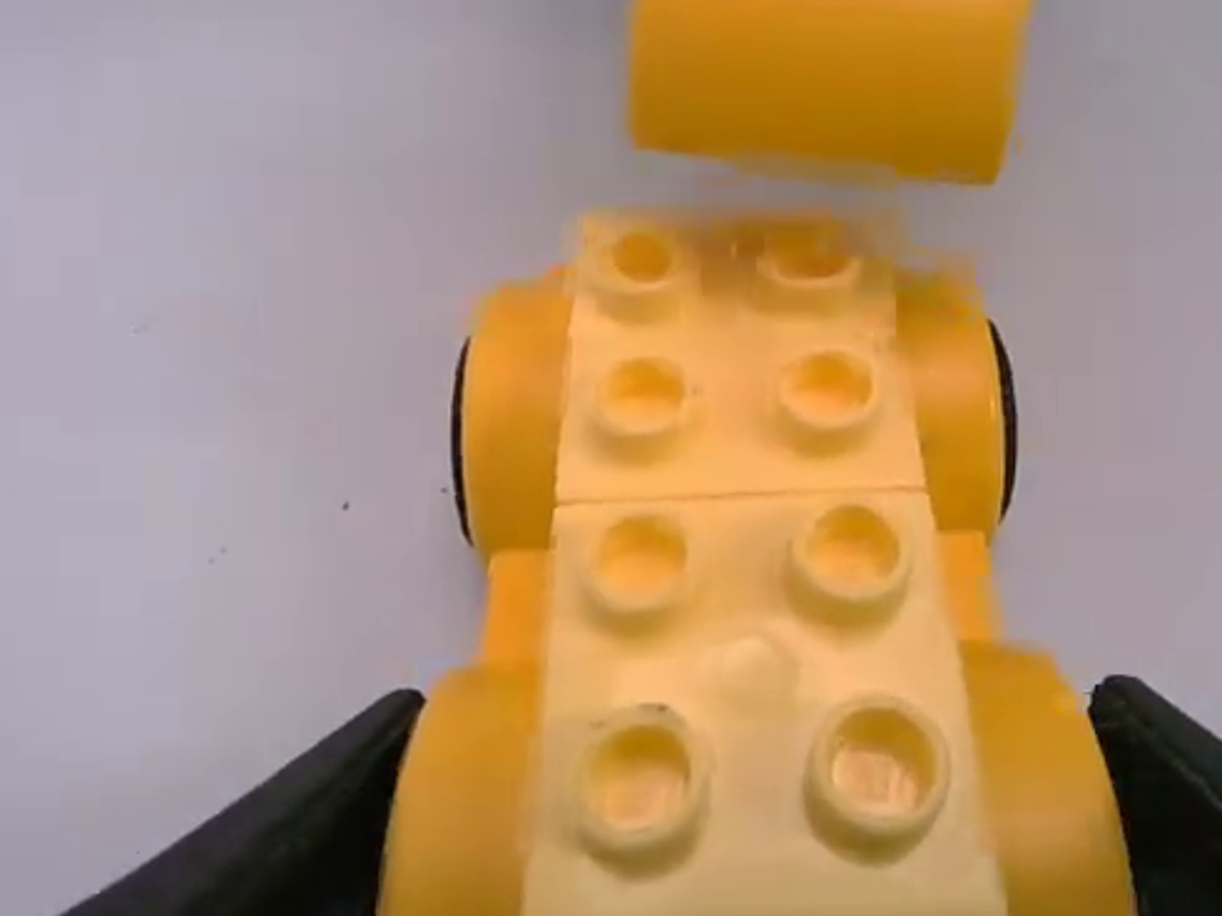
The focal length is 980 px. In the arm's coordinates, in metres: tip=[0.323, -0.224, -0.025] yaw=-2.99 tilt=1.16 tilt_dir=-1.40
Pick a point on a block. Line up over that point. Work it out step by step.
Block: pixel (825, 28)
Where the gripper would land: (763, 738)
Error right in the image ≈ 0.008 m
Error up in the image ≈ 0.039 m
Image right, in the arm's axes = (cos(yaw), sin(yaw)) = (cos(-2.99), sin(-2.99)) = (-0.989, -0.151)
Image up, in the arm's axes = (-sin(yaw), cos(yaw)) = (0.151, -0.989)
Move = error right × image right + error up × image up = 0.008 × (-0.989, -0.151) + 0.039 × (0.151, -0.989) = (-0.002, -0.040) m
Target = tip + move = (0.323, -0.224) + (-0.002, -0.040) = (0.321, -0.264) m
Distance to move = √((-0.002)² + (-0.040)²) = 0.040 m
Lined up already (within 0.02 m)? 0.040 ≥ 0.02, so no
